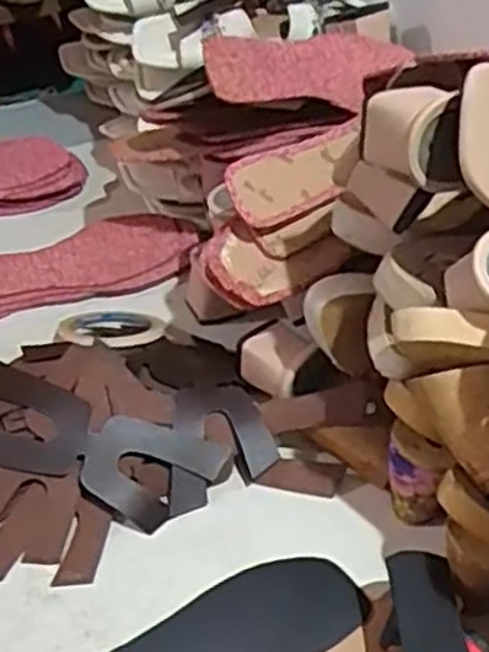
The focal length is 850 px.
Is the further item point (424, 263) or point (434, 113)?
point (424, 263)

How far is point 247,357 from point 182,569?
19.7cm

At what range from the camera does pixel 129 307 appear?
0.852 metres

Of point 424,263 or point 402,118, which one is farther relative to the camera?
point 424,263

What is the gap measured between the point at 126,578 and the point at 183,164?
0.439 meters

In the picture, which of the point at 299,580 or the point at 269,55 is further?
the point at 269,55

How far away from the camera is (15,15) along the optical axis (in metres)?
1.228

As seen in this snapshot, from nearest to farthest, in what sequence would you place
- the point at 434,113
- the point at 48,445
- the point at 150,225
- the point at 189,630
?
the point at 434,113
the point at 189,630
the point at 48,445
the point at 150,225

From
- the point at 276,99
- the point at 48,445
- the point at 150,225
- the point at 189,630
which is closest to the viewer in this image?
the point at 189,630

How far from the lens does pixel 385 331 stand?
608 mm

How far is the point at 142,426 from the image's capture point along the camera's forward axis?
68.2 centimetres

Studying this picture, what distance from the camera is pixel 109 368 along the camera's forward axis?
71.9cm

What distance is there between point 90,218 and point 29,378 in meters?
0.297

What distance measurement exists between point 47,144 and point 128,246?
0.193 metres

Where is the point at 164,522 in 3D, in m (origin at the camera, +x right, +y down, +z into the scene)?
(-0.064, 0.159, 0.671)

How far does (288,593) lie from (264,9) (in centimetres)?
59.3

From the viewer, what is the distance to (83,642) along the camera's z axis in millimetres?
588

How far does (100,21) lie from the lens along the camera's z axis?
0.995 meters

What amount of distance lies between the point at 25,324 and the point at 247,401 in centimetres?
24.5

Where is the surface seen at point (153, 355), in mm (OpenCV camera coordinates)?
(-82, 26, 753)

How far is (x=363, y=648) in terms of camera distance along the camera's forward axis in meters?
0.599

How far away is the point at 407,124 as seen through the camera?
0.535 meters

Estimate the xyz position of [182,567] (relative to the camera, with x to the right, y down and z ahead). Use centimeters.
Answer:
(-4.8, 18.6, 63.7)
